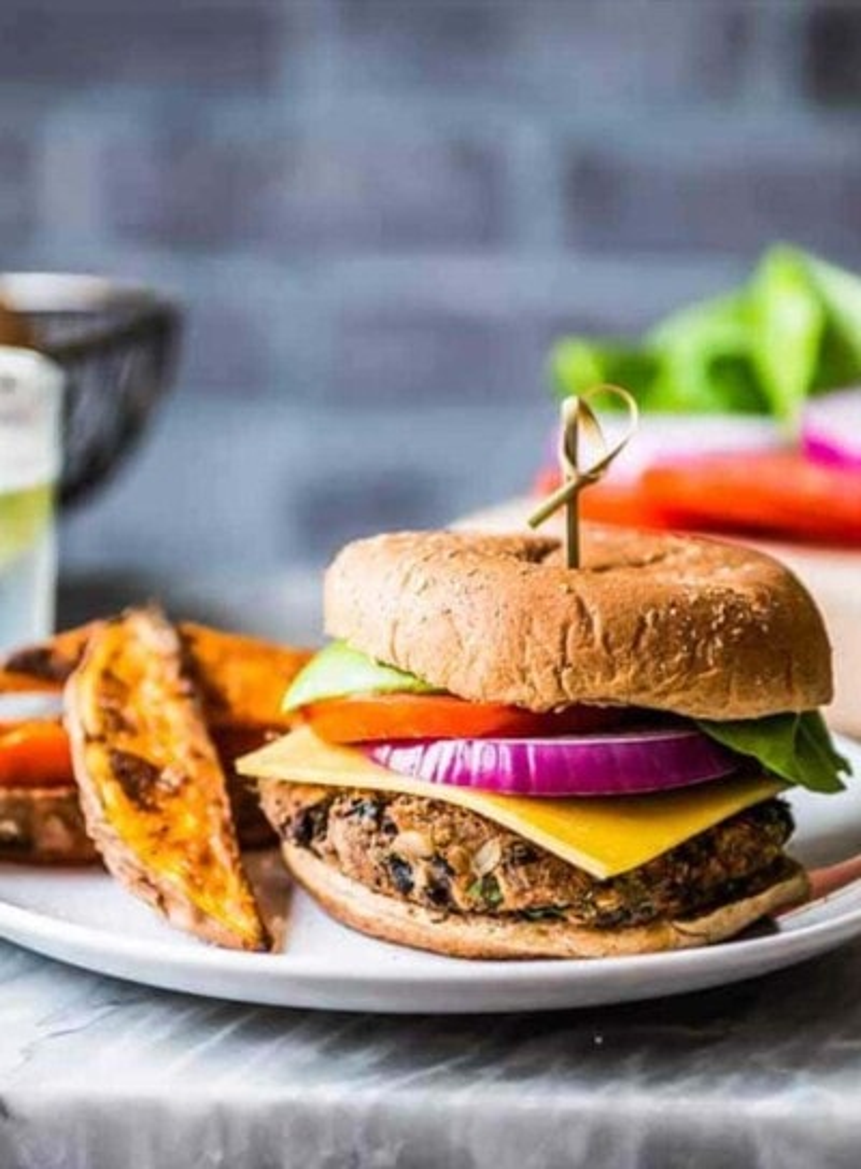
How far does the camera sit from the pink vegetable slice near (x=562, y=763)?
80.0 centimetres

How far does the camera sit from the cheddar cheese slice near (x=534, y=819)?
79.8 centimetres

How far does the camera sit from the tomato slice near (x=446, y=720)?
81.1 centimetres

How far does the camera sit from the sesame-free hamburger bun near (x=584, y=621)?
80.0 centimetres

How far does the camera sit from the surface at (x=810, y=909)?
82.9 centimetres

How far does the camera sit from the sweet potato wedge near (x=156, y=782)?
84.8 centimetres

